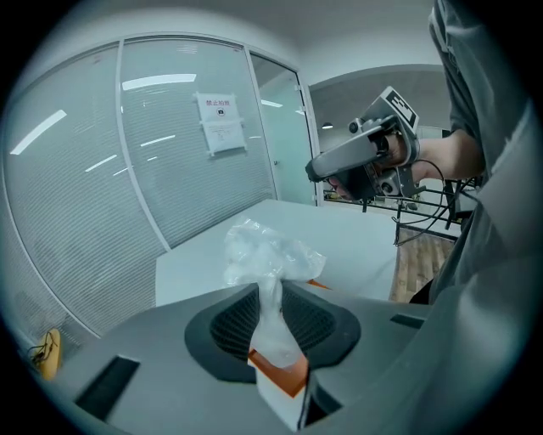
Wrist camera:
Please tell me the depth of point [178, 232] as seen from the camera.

roughly 76.3 cm

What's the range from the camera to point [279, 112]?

roughly 130.4 cm

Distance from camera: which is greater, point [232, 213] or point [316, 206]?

point [232, 213]

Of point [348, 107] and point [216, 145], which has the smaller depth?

point [216, 145]

